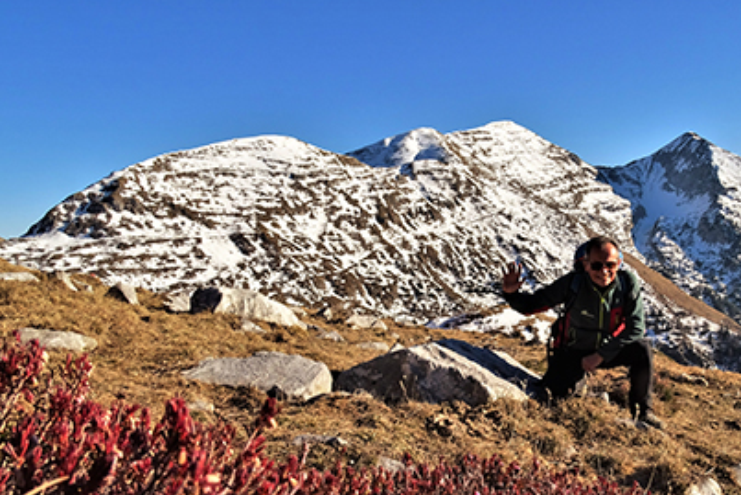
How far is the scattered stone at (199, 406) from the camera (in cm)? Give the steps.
Endpoints: (187, 404), (214, 406)
Actual size ≈ 33.1 cm
Size in pixels = √((214 - 187)² + (406 - 404)²) = 27 px
Focal length ≈ 490 px
Depth = focal length × actual size / size in pixels = 490 × 33.1 / 27 = 600.7 cm
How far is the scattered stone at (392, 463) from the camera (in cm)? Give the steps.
Endpoints: (377, 460), (404, 469)
Actual size ≈ 26.2 cm
Size in pixels = √((404 - 377)² + (469 - 460)²) = 28 px
Depth = focal length × actual size / size in pixels = 490 × 26.2 / 28 = 458.5 cm
